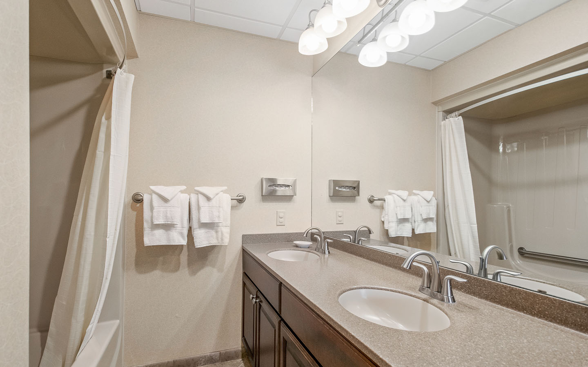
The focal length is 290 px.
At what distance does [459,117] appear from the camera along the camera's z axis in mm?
1146

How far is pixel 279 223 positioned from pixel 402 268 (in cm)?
100

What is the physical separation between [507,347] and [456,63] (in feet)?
3.24

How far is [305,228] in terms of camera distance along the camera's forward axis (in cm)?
221

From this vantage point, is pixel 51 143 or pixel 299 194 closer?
pixel 51 143

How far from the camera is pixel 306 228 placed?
2219 millimetres

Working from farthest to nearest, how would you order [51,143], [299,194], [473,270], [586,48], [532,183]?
[299,194] > [51,143] > [473,270] > [532,183] > [586,48]

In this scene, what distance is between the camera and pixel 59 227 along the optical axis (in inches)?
64.9

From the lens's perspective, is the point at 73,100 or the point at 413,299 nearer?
the point at 413,299

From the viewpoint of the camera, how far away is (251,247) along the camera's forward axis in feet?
6.40

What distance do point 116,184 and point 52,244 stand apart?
79cm

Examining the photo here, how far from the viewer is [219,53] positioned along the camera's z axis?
2.01m

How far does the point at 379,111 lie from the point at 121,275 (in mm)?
1811

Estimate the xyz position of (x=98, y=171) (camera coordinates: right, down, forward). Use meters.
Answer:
(-0.90, -0.05, 1.32)

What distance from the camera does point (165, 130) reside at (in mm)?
1879

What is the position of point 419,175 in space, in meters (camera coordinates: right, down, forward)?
(0.59, -0.04, 1.34)

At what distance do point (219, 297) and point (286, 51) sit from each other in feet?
6.15

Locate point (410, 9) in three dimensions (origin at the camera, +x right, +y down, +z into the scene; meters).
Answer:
(0.54, -0.81, 1.33)

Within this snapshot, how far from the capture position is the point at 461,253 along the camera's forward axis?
1.12 m

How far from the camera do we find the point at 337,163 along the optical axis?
1.96 metres

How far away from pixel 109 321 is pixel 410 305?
64.6 inches

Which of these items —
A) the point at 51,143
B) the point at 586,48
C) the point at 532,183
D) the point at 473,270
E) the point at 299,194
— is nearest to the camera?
the point at 586,48

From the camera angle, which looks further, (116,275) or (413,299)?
(116,275)
